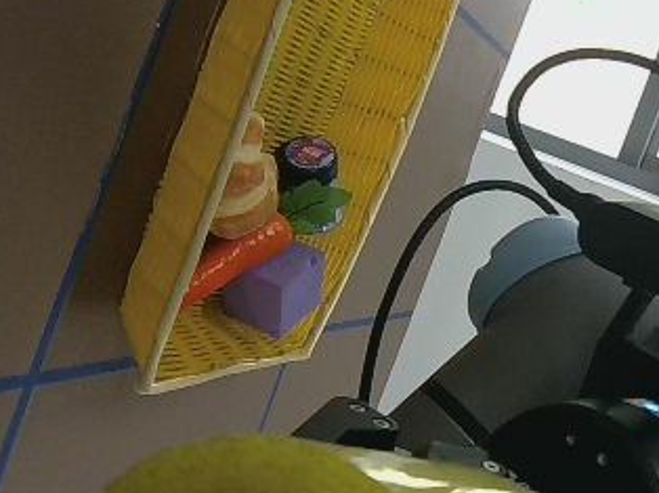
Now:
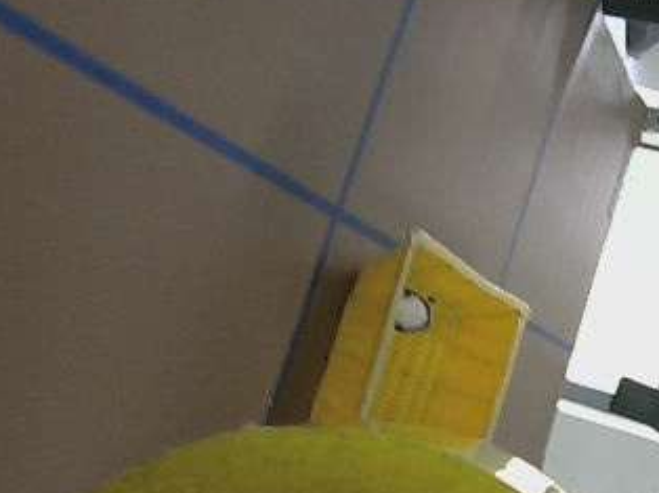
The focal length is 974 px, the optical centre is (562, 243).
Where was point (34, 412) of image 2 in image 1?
out of view
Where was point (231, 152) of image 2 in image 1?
out of view
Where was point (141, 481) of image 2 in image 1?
on the gripper
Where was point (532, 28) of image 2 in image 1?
out of view
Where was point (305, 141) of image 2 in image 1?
out of view
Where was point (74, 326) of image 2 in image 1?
out of view
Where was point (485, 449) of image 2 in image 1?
moved
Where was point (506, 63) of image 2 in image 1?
out of view
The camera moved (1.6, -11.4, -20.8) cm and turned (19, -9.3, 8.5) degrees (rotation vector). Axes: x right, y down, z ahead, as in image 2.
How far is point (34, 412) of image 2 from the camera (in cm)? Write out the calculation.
Match in image 1: out of view, so can't triangulate
Estimated depth ≈ 55.3 cm
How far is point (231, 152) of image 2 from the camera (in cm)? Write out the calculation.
Match in image 1: out of view, so can't triangulate
Estimated depth ≈ 66.1 cm
